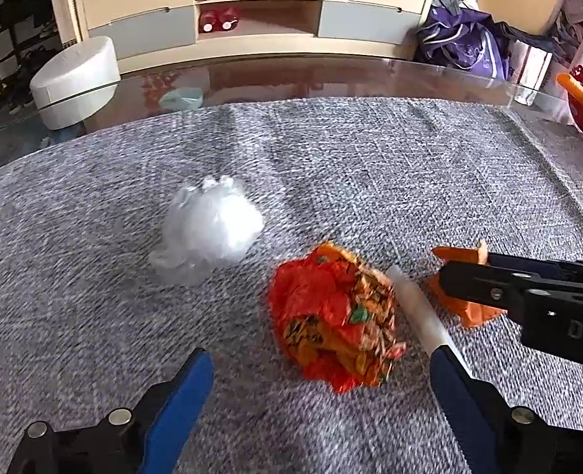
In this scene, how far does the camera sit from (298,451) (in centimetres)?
11.8

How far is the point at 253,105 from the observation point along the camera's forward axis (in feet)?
0.869

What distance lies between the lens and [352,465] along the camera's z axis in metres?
0.115

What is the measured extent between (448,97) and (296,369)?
0.341 m

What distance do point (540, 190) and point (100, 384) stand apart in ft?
1.202

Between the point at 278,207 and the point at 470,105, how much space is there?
273mm

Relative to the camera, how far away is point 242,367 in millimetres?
141

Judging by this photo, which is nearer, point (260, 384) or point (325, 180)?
point (260, 384)

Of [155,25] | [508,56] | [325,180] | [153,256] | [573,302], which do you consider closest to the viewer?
[573,302]

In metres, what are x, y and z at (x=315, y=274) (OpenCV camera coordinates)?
(0.011, 0.016, 0.141)

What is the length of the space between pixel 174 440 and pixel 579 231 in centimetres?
33.3

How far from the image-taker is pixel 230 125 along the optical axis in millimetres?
243

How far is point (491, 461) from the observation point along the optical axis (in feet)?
0.170

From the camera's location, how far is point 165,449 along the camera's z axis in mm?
69

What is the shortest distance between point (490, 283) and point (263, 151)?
0.173m

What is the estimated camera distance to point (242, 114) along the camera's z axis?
253mm

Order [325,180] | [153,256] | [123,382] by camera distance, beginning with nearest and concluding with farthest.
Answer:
[123,382] < [153,256] < [325,180]

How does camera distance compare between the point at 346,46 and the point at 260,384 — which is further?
the point at 346,46

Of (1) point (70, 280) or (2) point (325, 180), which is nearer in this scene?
(1) point (70, 280)

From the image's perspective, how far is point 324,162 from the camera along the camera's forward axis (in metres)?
0.226

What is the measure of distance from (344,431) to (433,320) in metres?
0.070

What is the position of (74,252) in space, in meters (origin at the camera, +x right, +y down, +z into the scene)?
(-0.140, 0.007, 0.173)

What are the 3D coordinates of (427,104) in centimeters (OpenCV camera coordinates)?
(13.7, -14.2, 29.5)
